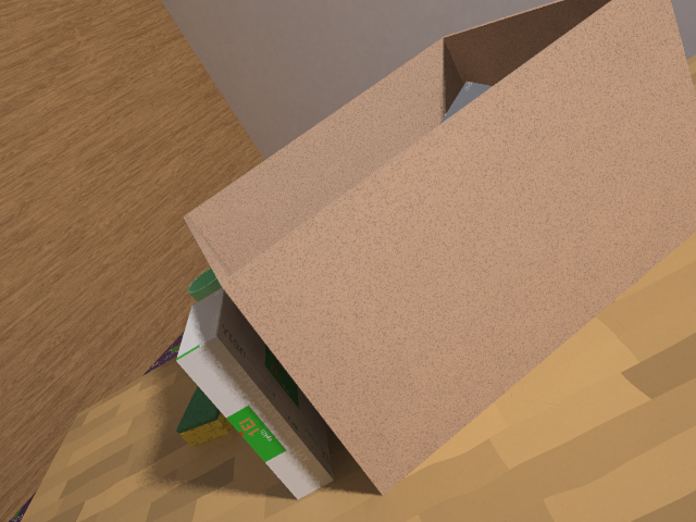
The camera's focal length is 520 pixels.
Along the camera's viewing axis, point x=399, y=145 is 26 inches out.
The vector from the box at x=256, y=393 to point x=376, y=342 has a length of 4 inches.
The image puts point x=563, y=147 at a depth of 16 inches.
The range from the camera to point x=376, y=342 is 15 inches.
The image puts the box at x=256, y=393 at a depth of 16 inches.
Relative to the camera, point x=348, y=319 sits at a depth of 14 inches.
